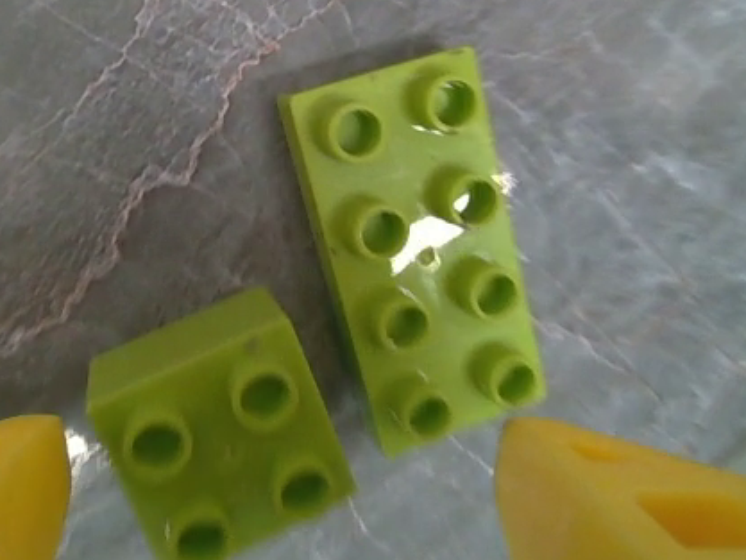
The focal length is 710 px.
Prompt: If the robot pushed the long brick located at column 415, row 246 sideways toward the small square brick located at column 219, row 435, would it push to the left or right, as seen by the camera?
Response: left

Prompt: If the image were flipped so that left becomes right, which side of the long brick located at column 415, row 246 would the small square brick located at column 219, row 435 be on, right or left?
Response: right

